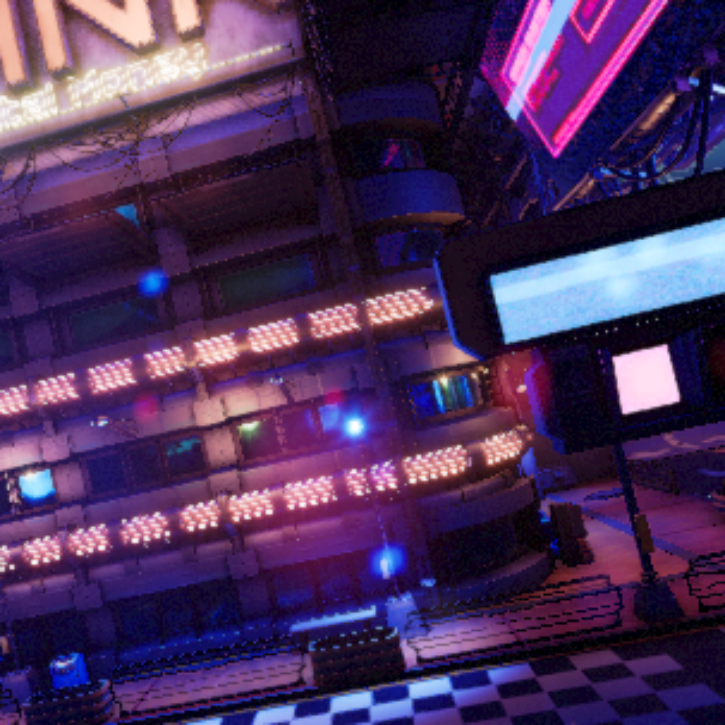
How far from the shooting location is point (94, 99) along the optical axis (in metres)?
22.4

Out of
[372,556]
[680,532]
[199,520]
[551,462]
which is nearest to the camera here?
[199,520]

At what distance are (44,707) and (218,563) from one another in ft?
20.7

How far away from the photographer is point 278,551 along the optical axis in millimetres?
22544

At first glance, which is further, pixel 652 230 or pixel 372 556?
pixel 372 556

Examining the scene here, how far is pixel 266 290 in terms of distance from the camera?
937 inches

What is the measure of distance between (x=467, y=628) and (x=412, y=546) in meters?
2.69

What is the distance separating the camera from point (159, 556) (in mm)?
22548

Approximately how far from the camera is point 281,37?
73.9 ft

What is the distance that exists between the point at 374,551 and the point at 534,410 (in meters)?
18.2

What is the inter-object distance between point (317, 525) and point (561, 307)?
17924 millimetres

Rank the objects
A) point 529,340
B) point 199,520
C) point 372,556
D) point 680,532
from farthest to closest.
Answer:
point 680,532, point 372,556, point 199,520, point 529,340

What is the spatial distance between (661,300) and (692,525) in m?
24.9

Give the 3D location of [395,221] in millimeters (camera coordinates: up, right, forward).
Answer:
(4202, 831, 23746)

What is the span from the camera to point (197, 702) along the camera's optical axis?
730 inches

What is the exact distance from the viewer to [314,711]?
17.2m

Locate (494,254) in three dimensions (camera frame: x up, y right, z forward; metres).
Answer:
(0.75, 0.88, 5.66)

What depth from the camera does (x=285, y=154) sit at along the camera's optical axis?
942 inches

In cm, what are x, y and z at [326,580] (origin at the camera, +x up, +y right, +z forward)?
(-670, -122, 2319)

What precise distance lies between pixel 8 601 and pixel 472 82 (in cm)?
2137

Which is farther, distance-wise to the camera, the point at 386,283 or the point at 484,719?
the point at 386,283

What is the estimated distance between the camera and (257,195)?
2085 cm

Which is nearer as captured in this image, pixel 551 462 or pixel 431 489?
pixel 431 489
